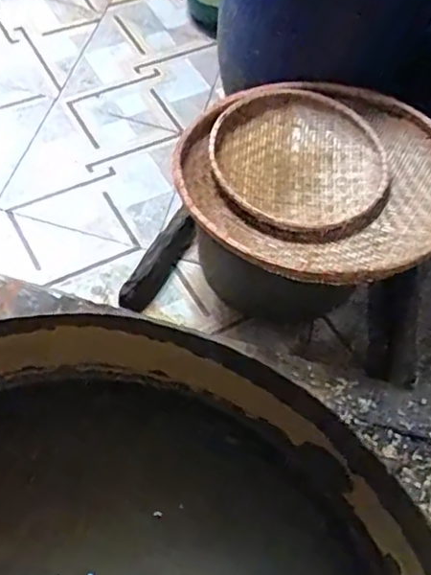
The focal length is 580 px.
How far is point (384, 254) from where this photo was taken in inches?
43.15

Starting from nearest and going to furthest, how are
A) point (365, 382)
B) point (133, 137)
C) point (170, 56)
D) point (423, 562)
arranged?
point (423, 562) → point (365, 382) → point (133, 137) → point (170, 56)

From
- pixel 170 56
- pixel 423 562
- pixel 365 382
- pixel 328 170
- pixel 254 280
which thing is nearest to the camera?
pixel 423 562

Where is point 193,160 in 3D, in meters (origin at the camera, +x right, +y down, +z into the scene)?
(-0.043, -0.256, 1.176)

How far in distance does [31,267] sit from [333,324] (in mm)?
719

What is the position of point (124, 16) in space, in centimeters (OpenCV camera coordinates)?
(-28.0, -83.7, 180.4)

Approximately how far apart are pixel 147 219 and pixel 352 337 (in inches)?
22.81

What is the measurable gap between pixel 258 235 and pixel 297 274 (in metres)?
0.192

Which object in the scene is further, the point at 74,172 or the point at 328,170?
the point at 74,172

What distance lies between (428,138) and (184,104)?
0.722 meters

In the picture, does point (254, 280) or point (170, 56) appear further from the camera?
point (170, 56)

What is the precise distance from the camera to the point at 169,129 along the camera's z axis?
5.307ft

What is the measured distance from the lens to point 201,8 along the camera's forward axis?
1.838 metres

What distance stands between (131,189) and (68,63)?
1.504 ft

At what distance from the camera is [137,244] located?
4.695 ft

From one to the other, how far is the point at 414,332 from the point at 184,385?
2.538ft

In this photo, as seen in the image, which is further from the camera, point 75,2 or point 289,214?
point 75,2

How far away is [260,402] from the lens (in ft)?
1.628

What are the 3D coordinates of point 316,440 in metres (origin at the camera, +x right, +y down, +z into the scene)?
(0.083, 0.125, 0.479)

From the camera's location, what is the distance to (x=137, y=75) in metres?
1.708

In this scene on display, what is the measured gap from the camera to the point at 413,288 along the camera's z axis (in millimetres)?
1265

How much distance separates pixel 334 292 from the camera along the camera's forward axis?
1349 mm

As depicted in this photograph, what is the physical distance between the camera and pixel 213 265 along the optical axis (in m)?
1.464
